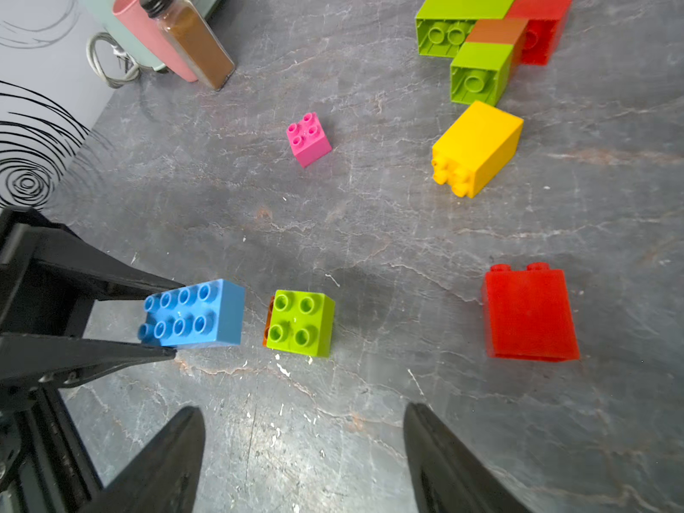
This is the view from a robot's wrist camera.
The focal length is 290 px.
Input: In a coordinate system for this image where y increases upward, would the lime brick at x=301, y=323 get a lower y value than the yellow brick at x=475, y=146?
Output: yes
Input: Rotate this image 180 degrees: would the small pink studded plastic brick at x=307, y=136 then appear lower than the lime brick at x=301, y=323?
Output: yes
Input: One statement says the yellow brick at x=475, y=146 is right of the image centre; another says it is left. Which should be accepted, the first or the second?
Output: the first
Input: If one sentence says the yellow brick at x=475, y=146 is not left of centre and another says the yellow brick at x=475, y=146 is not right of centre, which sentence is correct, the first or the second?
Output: the first
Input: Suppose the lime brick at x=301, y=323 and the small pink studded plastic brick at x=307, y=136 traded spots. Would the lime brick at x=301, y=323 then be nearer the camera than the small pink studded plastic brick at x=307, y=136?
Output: no
